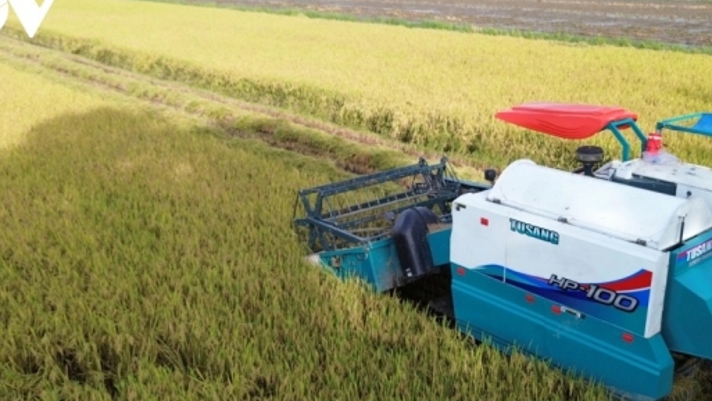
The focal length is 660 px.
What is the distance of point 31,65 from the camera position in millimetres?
21315

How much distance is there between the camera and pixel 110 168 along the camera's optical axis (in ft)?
28.6

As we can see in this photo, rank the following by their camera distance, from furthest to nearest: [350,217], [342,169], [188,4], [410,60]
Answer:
[188,4], [410,60], [342,169], [350,217]

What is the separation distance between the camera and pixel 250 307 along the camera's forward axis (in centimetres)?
487

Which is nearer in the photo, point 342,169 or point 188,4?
point 342,169

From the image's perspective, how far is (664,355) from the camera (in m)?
3.69

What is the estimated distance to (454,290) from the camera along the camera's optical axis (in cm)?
475

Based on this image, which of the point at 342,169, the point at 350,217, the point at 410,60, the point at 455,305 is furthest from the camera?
the point at 410,60

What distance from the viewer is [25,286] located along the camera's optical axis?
519 centimetres

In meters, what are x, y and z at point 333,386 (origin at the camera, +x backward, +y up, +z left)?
(-3.84, -1.10, 0.13)

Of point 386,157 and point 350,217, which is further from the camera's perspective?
point 386,157

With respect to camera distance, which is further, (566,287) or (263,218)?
(263,218)

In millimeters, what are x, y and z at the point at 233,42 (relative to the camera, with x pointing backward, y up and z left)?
(-22947, 5403, 4173)

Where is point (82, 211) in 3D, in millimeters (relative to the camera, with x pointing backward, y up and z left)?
(-6938, -121, 2849)

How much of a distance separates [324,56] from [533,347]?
625 inches

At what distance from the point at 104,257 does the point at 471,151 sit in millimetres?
6638

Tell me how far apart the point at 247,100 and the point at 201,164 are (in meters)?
7.01

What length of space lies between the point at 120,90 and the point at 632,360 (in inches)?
631

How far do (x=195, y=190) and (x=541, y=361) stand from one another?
488 cm

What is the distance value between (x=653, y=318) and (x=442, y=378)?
4.14ft

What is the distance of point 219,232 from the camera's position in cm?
632

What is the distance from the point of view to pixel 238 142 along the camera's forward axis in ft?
37.0

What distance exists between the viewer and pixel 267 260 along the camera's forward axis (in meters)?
5.63
